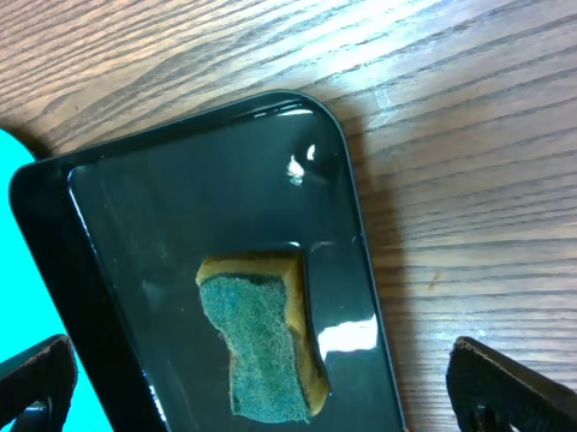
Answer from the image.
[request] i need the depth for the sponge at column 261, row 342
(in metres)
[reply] About 0.201 metres.
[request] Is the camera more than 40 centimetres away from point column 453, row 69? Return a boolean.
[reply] false
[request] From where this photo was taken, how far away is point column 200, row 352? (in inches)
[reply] Its depth is about 9.9 inches.
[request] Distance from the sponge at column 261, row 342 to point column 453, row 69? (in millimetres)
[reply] It's about 156 millimetres.
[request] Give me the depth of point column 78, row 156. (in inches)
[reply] Close to 8.2 inches.
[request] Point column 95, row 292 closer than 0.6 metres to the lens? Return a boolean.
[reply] true
